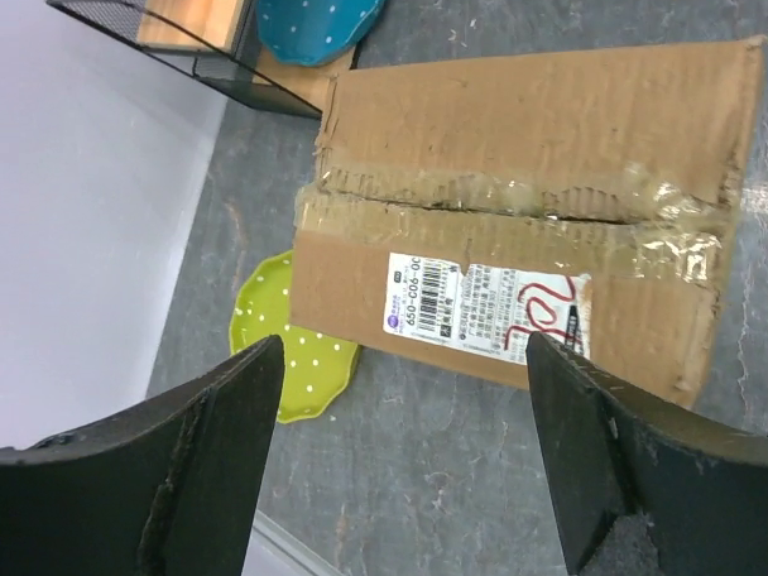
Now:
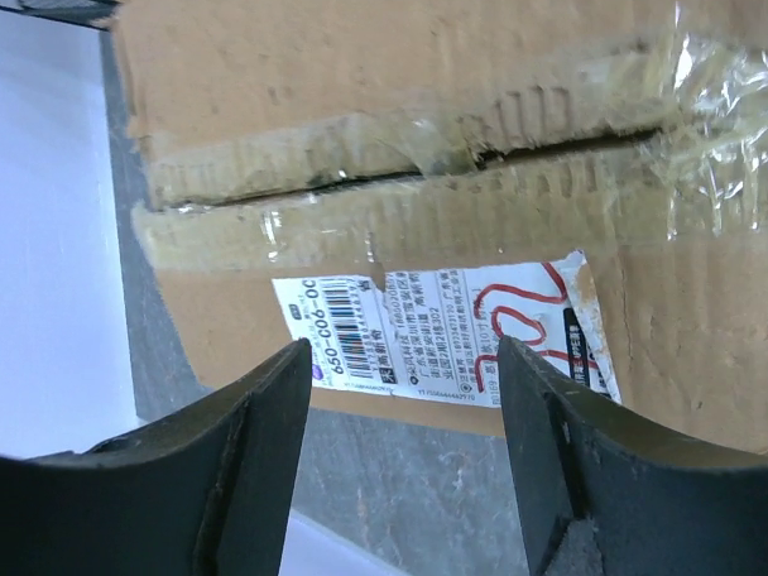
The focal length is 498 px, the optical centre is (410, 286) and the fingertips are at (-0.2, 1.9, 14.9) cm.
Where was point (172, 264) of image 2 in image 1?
[316, 228]
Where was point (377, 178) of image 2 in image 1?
[482, 211]
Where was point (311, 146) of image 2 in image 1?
[445, 184]
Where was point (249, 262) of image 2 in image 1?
[378, 238]
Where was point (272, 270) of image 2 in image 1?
[393, 247]
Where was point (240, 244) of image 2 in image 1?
[377, 226]
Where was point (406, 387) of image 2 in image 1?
[455, 340]
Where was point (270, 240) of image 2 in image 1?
[400, 228]
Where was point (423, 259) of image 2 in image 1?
[497, 260]
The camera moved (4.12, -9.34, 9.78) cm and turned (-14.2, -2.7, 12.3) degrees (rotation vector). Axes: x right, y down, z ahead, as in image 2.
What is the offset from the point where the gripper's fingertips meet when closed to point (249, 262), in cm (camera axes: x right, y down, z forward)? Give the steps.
Match in image 1: (378, 238)
Lens distortion: small
Without the rotation = (378, 238) rotated by (14.2, 2.7, -12.3) degrees = (377, 115)
Disparity in y = 115 - 262 = -147 px
Pixels from centre = 115 - 286 = -171 px
Depth = (focal length * move down - pixels from centre * move ahead) / disparity = (498 * (-9.34) - (-171) * 9.78) / (-147) = (-4651.32 - (-1672.38)) / (-147) = -2978.94 / (-147) = 20.3 cm
Right of the camera = (x - centre x) * depth / focal length = (249 - 410) * 20.3 / 498 = -6.6 cm
Down from the camera = (y - centre y) * depth / focal length = (262 - 286) * 20.3 / 498 = -1.0 cm
Offset = (right, down, depth) - fingertips = (-6.6, -1.0, 20.3) - (-0.2, 1.9, 14.9) = (-6.4, -2.9, 5.4) cm
Between the fingers? no
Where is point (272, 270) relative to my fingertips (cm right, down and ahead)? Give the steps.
Match in image 1: (393, 247)
Lens distortion: small
Without the rotation = (393, 247) rotated by (14.2, 2.7, -12.3) degrees = (394, 121)
Disparity in y = 121 - 270 = -149 px
Pixels from centre = 121 - 286 = -165 px
Depth = (focal length * move down - pixels from centre * move ahead) / disparity = (498 * (-9.34) - (-165) * 9.78) / (-149) = (-4651.32 - (-1613.7)) / (-149) = -3037.62 / (-149) = 20.4 cm
Right of the camera = (x - centre x) * depth / focal length = (272 - 410) * 20.4 / 498 = -5.7 cm
Down from the camera = (y - centre y) * depth / focal length = (270 - 286) * 20.4 / 498 = -0.7 cm
Offset = (right, down, depth) - fingertips = (-5.7, -0.7, 20.4) - (-0.2, 1.9, 14.9) = (-5.5, -2.6, 5.5) cm
Between the fingers? no
